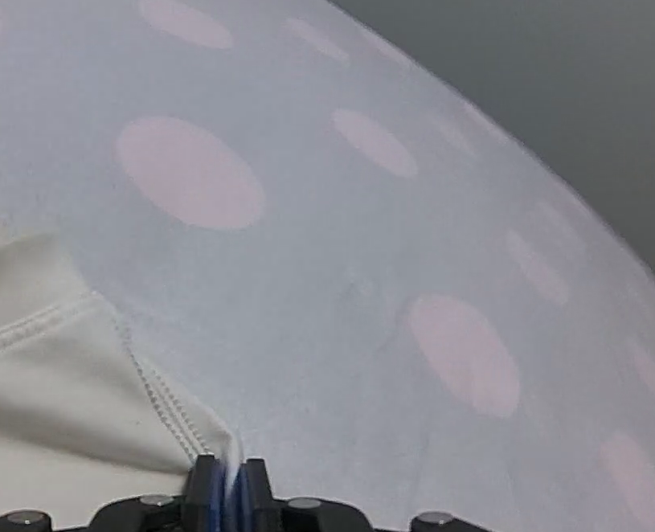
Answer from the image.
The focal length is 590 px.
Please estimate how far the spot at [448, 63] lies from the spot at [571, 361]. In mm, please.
I get 981 millimetres.
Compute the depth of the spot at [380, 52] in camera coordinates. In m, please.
It's roughly 0.621 metres from the lens.
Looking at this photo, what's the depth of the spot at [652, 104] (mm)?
Depth: 1176 millimetres.
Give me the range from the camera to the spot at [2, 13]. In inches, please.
10.5 inches.
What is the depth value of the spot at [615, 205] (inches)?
Maybe 50.6 inches.
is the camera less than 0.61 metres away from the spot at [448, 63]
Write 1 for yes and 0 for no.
0
